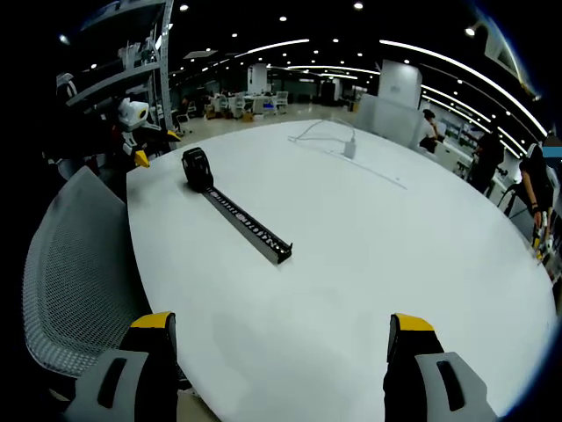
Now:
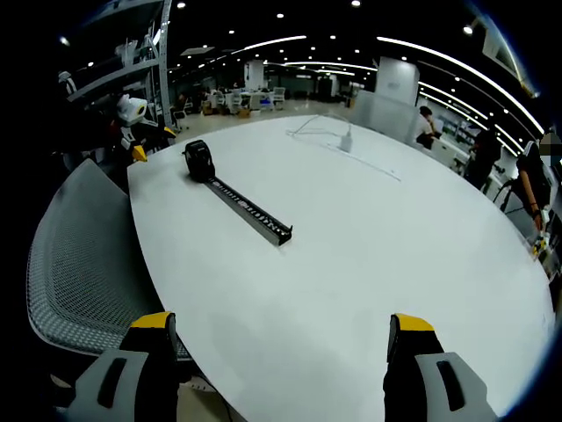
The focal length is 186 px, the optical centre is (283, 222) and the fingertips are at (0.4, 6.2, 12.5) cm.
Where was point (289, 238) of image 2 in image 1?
[289, 256]
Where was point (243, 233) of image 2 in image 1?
[241, 249]
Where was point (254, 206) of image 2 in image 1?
[252, 219]
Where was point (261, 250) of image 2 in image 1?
[259, 267]
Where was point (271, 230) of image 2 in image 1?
[270, 247]
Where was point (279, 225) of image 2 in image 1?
[278, 242]
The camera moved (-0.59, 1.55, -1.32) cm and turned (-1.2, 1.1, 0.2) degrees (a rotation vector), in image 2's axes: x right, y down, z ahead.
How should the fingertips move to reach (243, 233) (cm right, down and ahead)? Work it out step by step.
In image 1: (241, 249)
Lens distortion: too large to triangulate
Depth ≈ 26.3 cm
Right of the camera ≈ -5.8 cm
Down from the camera ≈ 1.6 cm
Offset = (right, down, depth) - fingertips = (-5.8, 1.6, 26.3) - (0.4, 6.2, 12.5) = (-6.2, -4.6, 13.8) cm
Between the fingers? no
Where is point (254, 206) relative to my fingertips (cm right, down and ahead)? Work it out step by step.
In image 1: (252, 219)
Lens distortion: small
Corrected for the turn = (252, 219) rotated by (1.2, -1.1, -0.2) degrees = (248, 215)
Disparity in y = 215 - 206 = 9 px, too small to triangulate
Depth ≈ 29.6 cm
Right of the camera ≈ -4.8 cm
Down from the camera ≈ -2.6 cm
Offset = (right, down, depth) - fingertips = (-4.8, -2.6, 29.6) - (0.4, 6.2, 12.5) = (-5.2, -8.8, 17.1) cm
Between the fingers? no
